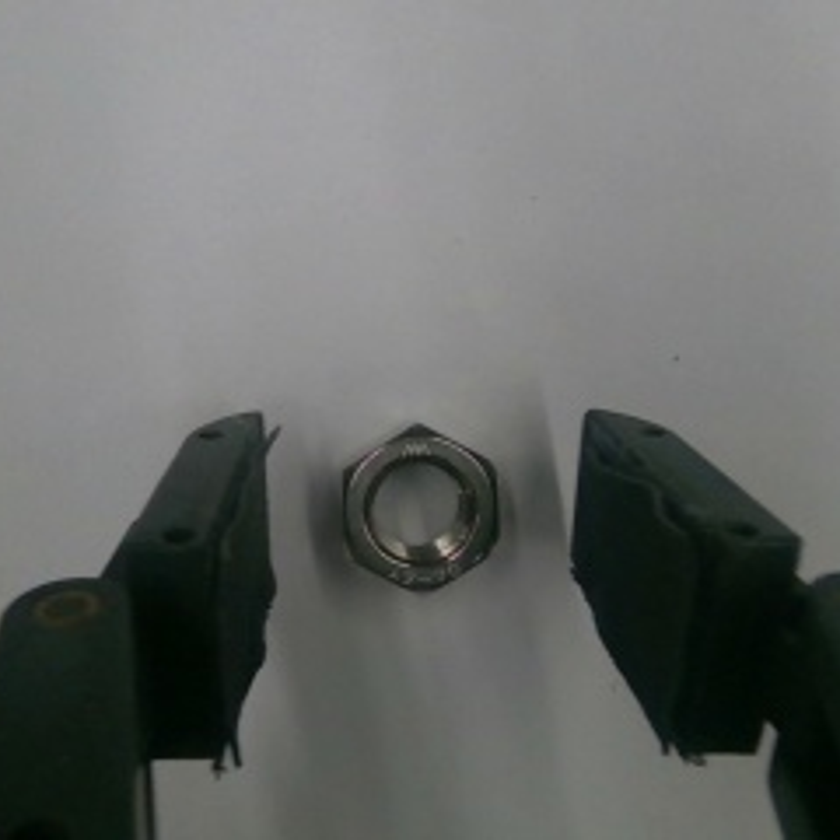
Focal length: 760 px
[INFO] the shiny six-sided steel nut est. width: 2.2 cm
